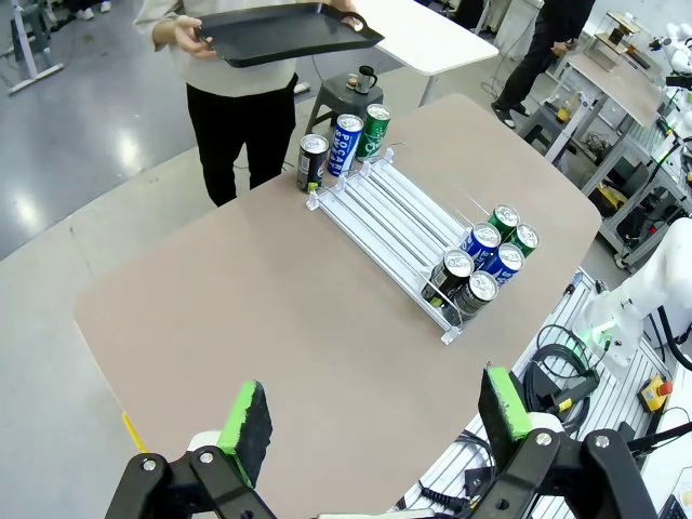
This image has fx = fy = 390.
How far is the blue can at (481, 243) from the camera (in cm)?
65.0
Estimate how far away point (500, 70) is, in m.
3.223
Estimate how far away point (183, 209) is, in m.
1.758
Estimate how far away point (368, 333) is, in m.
0.652
